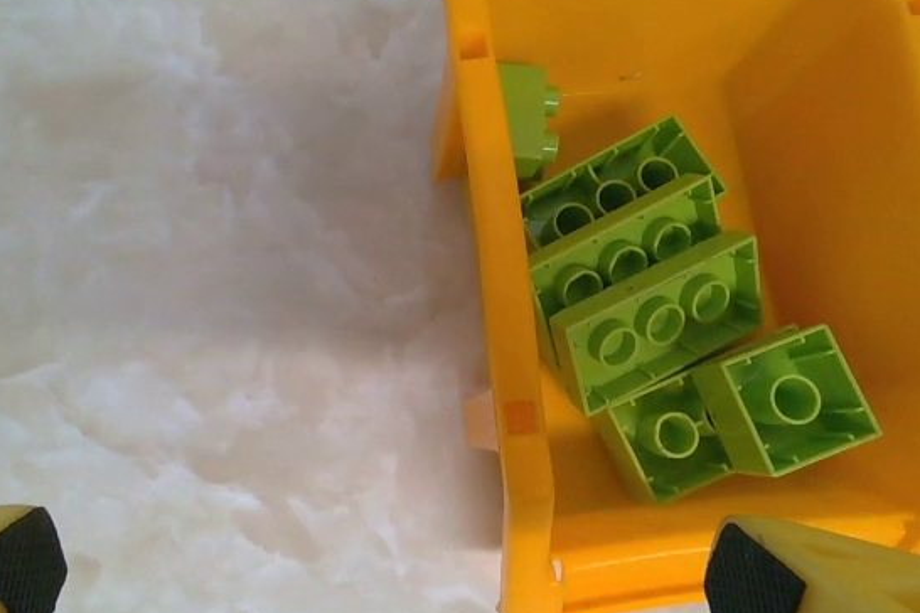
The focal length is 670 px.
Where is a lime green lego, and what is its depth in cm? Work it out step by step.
Location: (782, 398)
Edge pixels: (760, 342), (812, 463)
Span in the image = sqrt((812 - 760)**2 + (463 - 342)**2) = 132 px
Real span ~ 3.3 cm
Depth = focal length * real span / span in the image = 670 * 3.3 / 132 = 16.8 cm
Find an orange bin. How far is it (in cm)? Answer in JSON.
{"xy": [764, 21], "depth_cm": 20.3}
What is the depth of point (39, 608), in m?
0.090
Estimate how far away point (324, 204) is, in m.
0.236
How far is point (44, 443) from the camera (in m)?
0.220
